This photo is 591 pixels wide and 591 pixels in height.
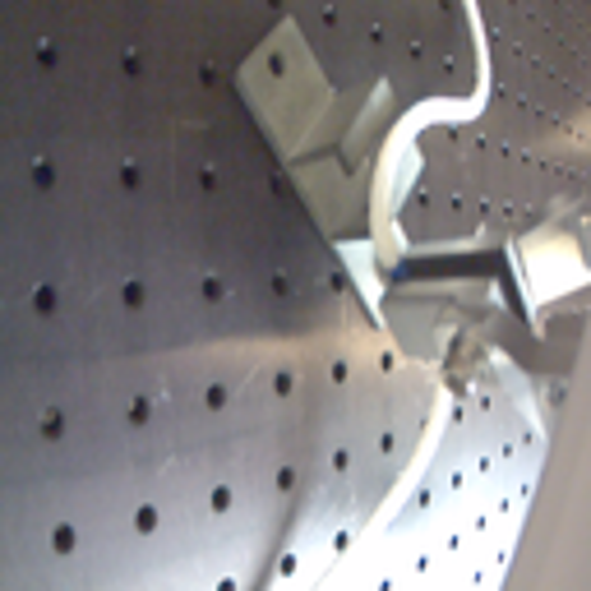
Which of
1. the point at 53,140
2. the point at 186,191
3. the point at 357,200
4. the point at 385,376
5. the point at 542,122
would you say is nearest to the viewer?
the point at 53,140

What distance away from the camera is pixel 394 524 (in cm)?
19.5

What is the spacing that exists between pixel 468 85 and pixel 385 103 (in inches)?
3.95

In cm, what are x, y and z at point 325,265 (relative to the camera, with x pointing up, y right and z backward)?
(0.9, 0.9, -17.0)

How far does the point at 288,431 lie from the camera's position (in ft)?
0.529

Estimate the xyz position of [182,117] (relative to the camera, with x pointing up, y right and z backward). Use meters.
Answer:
(0.040, -0.035, -0.137)

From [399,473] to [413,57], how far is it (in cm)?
13.4

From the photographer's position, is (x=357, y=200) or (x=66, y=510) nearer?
(x=66, y=510)

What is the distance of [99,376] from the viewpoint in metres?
0.124

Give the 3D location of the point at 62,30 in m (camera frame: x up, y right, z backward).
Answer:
(0.055, -0.065, -0.114)

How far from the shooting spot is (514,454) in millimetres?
258

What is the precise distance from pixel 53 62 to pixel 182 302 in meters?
0.065

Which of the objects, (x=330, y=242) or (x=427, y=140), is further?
(x=427, y=140)

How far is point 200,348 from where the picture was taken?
14.2cm

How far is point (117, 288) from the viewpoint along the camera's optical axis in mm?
127

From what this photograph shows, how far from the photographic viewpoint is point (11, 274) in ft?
0.358

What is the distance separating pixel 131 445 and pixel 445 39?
189 millimetres

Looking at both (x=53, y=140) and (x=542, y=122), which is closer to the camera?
(x=53, y=140)

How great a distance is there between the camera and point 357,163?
0.457 feet

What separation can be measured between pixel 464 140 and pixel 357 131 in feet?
0.339

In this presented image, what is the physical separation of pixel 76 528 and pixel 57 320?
44mm

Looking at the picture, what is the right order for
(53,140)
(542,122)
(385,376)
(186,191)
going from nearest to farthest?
(53,140) → (186,191) → (385,376) → (542,122)

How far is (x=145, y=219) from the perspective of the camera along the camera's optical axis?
0.429 ft
